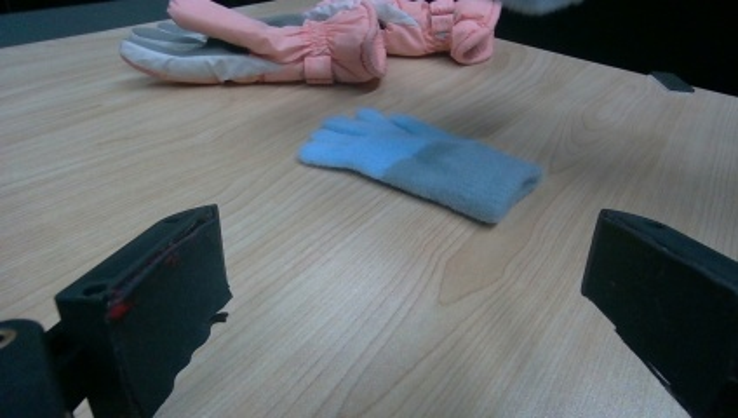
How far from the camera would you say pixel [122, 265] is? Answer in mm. About 63 mm from the camera.
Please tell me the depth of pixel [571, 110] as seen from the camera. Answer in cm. About 30 cm from the camera.
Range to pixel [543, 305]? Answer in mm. Close to 154 mm.
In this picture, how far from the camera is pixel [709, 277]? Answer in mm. It's 63 mm away.
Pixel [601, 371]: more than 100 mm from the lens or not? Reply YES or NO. YES.
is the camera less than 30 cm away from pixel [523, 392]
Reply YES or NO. YES.
